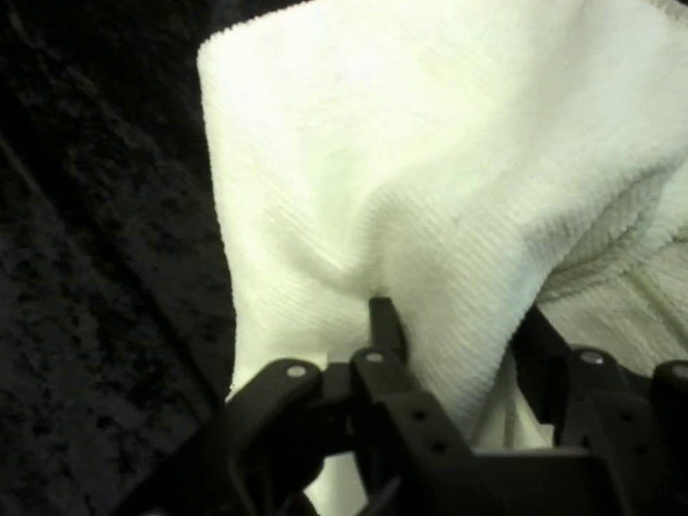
Question: Measured from the camera, is pixel <260, 68> farther than pixel <626, 68>?
Answer: yes

Question: Guess how far pixel <532, 62> is from the lens.
Answer: 14 centimetres

Question: Which of pixel <573, 87> and pixel <218, 151> is at the greater distance from the camera?
Answer: pixel <218, 151>

Question: How far is pixel <532, 62> to pixel <218, 151>?
Answer: 9 centimetres

Question: What is the depth value of pixel <479, 314>?
Answer: 13 centimetres

Question: Depth reading at pixel <532, 36>?
Answer: 14 centimetres

